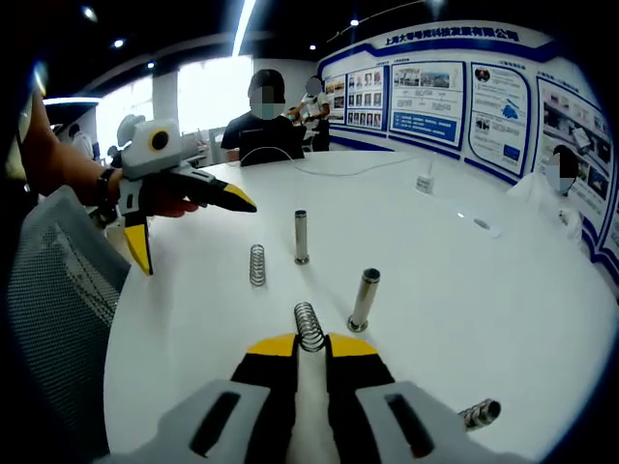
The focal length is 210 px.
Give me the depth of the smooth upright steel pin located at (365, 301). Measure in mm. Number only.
128
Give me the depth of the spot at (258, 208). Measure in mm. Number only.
337
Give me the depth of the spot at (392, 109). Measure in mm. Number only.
2299
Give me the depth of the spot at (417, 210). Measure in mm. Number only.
342
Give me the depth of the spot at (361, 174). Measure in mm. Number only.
522
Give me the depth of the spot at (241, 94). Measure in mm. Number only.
3449
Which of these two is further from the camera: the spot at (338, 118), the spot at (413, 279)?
spot at (338, 118)
